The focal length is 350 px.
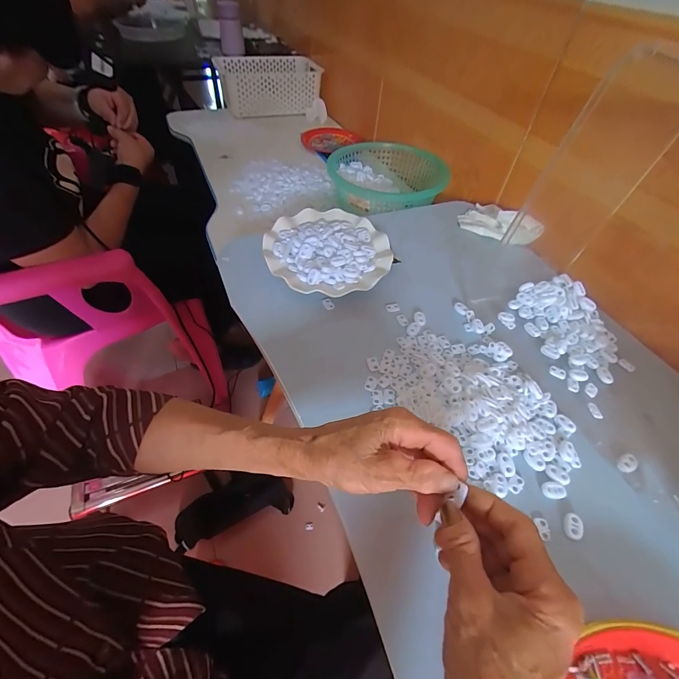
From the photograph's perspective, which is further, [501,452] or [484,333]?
[484,333]

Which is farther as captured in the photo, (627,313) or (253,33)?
(253,33)

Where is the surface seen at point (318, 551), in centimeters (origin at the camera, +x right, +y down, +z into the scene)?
(-5.6, 56.2, 92.0)

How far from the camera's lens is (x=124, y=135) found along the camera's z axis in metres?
0.742

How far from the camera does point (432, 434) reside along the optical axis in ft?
0.813

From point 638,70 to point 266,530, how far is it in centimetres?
110.3

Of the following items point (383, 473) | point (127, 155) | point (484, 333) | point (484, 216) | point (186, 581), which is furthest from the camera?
point (127, 155)

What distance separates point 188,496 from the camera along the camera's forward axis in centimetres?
88.9

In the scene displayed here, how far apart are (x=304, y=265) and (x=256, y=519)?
782 mm

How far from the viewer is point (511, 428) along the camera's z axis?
1.182 ft

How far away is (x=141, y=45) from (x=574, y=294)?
1.439 meters

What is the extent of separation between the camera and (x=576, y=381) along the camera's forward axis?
40.7 cm

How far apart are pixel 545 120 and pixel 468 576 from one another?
612 millimetres

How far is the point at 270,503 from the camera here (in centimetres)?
94.8

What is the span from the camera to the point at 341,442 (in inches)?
9.62

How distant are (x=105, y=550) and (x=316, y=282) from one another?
376 millimetres

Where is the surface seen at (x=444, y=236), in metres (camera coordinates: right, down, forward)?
(0.176, -0.173, 0.582)

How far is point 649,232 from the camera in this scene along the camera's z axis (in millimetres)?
419

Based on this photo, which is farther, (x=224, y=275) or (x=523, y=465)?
(x=224, y=275)

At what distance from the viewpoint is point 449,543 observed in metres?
0.216

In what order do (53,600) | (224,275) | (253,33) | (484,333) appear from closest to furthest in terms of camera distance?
(53,600) → (484,333) → (224,275) → (253,33)

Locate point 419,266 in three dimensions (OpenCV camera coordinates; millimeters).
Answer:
(121, -110, 520)

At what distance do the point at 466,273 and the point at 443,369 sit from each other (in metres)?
0.188
